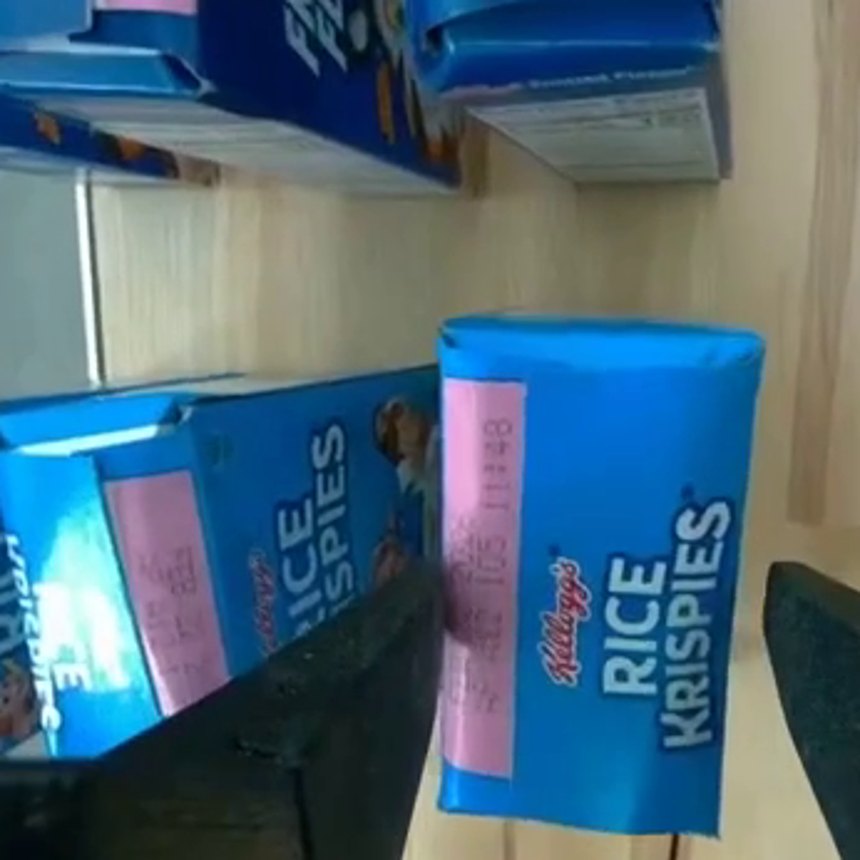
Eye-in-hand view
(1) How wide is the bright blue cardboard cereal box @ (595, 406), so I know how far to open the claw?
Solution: 3.7 cm
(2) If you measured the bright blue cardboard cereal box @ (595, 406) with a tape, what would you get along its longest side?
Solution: 6.8 cm
